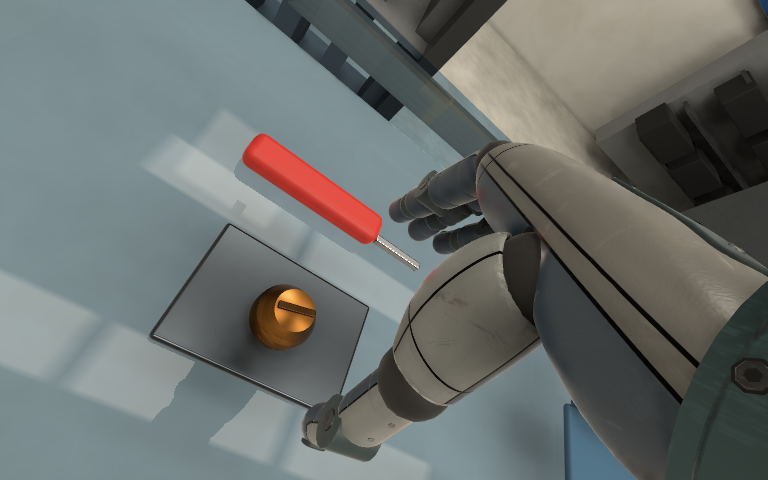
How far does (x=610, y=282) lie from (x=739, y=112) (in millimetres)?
3601

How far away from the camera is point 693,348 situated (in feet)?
0.16

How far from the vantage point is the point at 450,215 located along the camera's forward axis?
0.620ft

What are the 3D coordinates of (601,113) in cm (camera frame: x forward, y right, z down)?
(354.5, 210.2, -122.3)

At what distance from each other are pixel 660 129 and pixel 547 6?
4.369ft

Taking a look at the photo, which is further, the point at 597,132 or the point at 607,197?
the point at 597,132

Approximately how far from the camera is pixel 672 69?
310.5cm

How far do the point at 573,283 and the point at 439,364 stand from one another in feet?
0.12

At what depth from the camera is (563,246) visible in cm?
7.1

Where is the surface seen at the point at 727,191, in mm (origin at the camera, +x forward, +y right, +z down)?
(3057, 2863, -404)

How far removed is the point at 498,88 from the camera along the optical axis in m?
2.82

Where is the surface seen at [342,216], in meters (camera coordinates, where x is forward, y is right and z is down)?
(0.309, -0.035, -0.020)

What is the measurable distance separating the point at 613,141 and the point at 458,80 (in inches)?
66.30

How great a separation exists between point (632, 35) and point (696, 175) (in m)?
1.25

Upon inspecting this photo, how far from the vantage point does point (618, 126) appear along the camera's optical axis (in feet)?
10.36

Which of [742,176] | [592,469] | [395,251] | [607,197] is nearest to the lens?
[607,197]

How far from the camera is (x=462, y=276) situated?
8.4 cm

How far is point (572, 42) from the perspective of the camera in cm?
315.0

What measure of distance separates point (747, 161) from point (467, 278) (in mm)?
4248

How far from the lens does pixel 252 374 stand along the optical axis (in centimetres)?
23.3

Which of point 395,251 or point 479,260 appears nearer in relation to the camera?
point 479,260

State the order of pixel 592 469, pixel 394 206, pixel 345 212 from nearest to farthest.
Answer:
pixel 394 206 → pixel 345 212 → pixel 592 469
